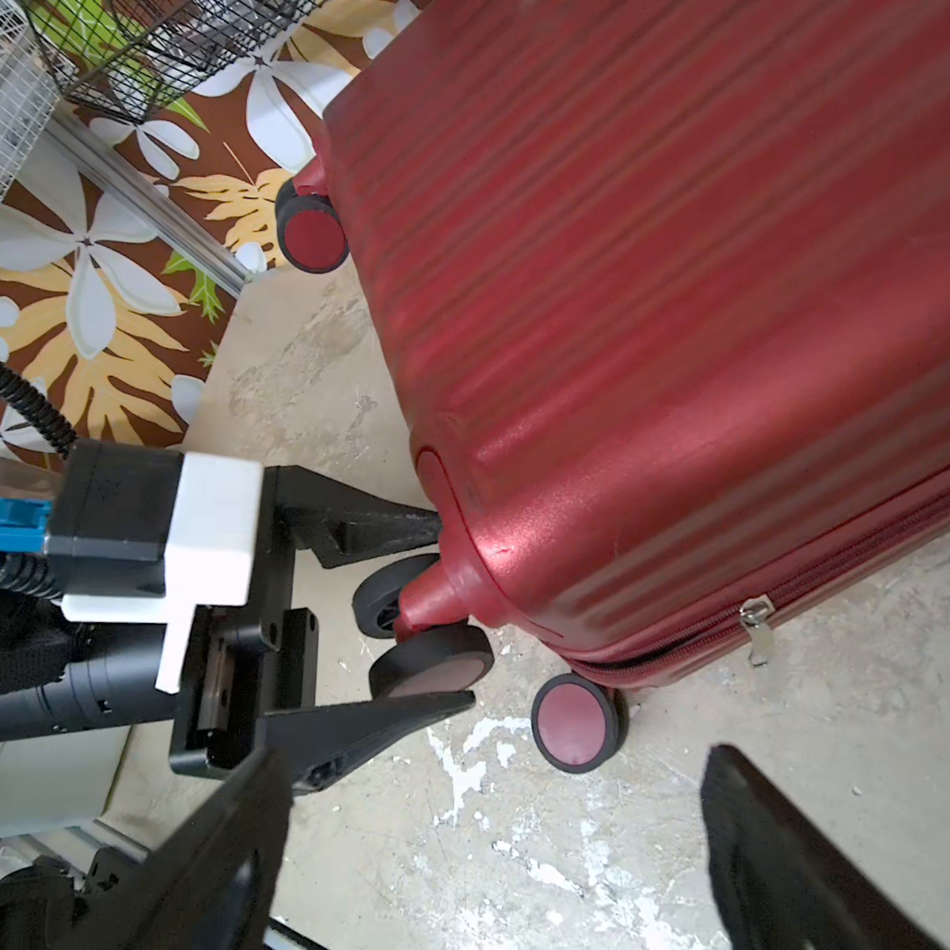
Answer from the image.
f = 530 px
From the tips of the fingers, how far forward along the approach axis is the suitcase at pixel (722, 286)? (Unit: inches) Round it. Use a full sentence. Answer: For the fingertips to be even with the suitcase at pixel (722, 286), the arm must advance 5 in.
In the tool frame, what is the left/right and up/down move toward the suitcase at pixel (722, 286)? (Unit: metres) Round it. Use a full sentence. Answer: Aligning the claw with the suitcase at pixel (722, 286) in the gripper frame takes 0.07 m right and 0.06 m up.
